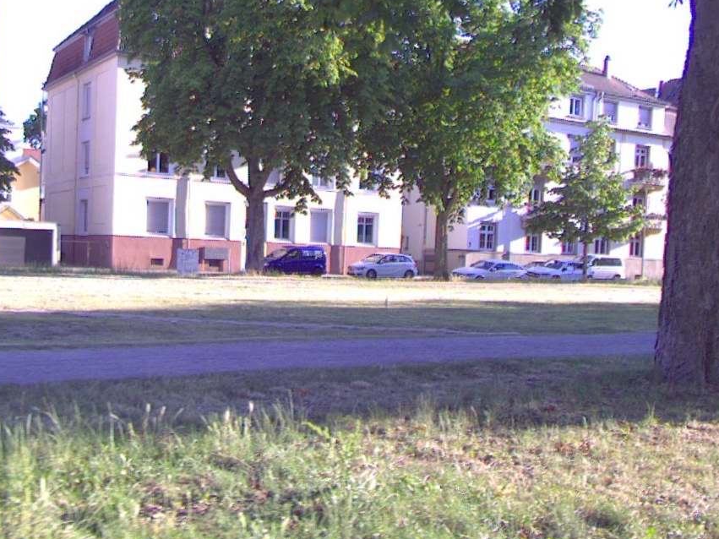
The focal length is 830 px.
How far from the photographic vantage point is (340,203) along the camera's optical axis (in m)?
52.9

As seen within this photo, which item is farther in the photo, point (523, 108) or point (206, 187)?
point (206, 187)

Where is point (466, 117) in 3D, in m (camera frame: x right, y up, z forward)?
(4.08, 5.74, 33.86)

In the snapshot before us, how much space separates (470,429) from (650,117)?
226ft

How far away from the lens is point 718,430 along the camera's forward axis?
23.6 ft

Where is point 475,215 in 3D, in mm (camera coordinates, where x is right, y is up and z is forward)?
(7802, 3562, 60031)

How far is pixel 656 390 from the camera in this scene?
842cm

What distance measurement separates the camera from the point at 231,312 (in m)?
15.6

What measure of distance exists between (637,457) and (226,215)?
142 ft

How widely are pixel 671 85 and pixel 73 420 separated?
21.4 feet

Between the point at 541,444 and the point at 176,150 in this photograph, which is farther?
the point at 176,150

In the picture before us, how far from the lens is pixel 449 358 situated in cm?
983

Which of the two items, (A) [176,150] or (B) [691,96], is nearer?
(B) [691,96]

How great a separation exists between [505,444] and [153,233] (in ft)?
135

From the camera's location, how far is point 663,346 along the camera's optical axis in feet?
29.5

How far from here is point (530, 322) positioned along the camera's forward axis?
1692 centimetres

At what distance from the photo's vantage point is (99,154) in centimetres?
4510

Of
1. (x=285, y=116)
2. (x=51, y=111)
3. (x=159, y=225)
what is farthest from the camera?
(x=51, y=111)

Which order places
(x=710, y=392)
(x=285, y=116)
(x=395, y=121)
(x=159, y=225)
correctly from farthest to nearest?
1. (x=159, y=225)
2. (x=395, y=121)
3. (x=285, y=116)
4. (x=710, y=392)

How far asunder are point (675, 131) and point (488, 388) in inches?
129

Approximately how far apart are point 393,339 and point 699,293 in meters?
4.23

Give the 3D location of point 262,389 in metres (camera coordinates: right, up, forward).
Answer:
(-0.91, -1.07, 7.64)

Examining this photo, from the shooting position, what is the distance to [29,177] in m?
61.7
